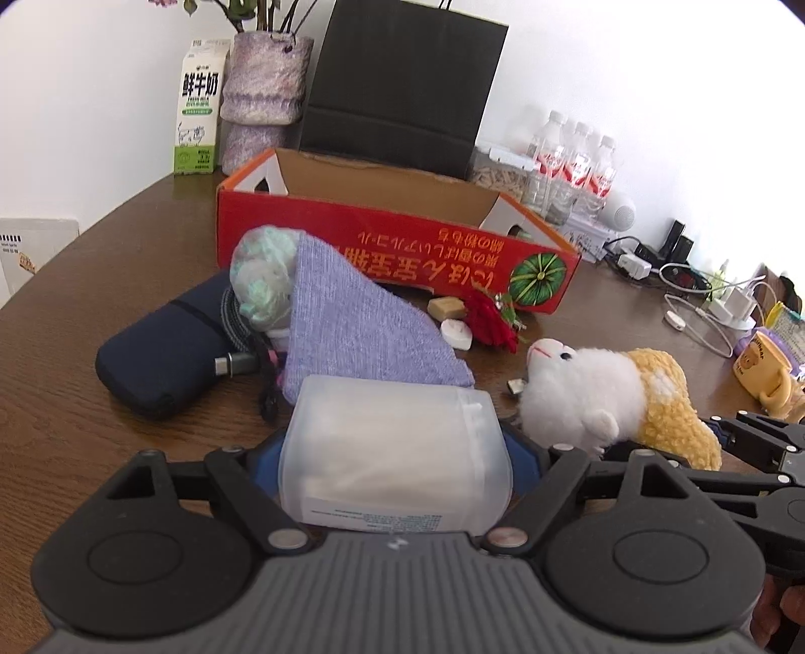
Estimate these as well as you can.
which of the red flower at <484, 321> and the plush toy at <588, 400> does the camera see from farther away The red flower
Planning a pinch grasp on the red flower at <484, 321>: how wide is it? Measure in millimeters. ~27 millimeters
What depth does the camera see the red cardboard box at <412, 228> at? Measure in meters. ~0.290 meters
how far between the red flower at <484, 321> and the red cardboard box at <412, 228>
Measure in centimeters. ~9.3 centimeters
